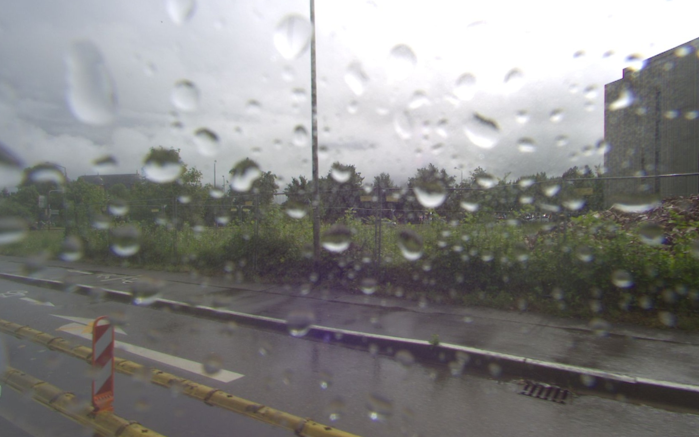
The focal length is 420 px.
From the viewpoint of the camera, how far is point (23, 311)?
740cm

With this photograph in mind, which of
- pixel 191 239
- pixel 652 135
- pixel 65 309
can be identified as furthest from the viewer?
pixel 652 135

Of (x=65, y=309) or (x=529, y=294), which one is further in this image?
(x=65, y=309)

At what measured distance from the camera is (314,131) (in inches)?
344

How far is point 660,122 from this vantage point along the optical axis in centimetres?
6012

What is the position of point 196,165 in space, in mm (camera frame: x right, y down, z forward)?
(-8814, -2931, 24551)

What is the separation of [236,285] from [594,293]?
22.9 feet

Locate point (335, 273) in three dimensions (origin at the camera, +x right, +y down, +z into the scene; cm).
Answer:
(-30, 116, 909)

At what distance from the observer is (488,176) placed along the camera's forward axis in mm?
73723

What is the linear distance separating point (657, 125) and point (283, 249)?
71.2 meters

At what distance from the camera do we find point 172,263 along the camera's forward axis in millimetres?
12215

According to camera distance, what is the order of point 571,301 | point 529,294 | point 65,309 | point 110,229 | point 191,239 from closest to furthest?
point 571,301
point 529,294
point 65,309
point 191,239
point 110,229

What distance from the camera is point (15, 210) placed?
45.6 meters

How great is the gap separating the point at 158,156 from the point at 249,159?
4092 cm

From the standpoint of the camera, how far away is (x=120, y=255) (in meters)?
14.2

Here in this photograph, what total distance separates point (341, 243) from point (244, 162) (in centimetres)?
5700

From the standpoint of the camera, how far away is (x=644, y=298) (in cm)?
587

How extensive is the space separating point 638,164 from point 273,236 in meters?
71.8

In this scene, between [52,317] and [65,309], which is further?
[65,309]

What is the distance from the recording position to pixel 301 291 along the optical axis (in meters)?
8.51

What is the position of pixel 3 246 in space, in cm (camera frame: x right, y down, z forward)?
(-1519, 119, 1908)

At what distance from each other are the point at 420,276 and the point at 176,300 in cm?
460
